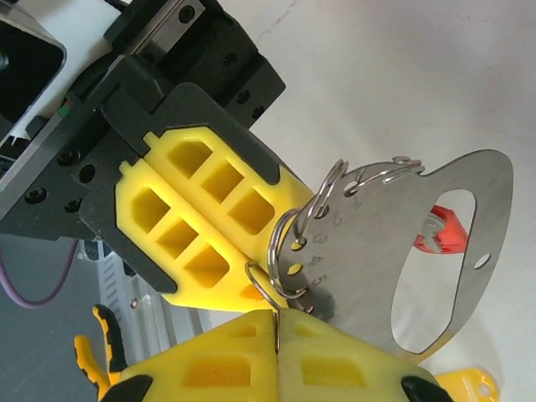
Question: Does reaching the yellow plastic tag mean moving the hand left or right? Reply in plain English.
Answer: Confirmed: right.

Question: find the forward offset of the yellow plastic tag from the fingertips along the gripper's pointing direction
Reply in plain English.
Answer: Still 7.0 cm.

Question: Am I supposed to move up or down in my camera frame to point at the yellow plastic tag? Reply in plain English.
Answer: Down, toward the yellow plastic tag.

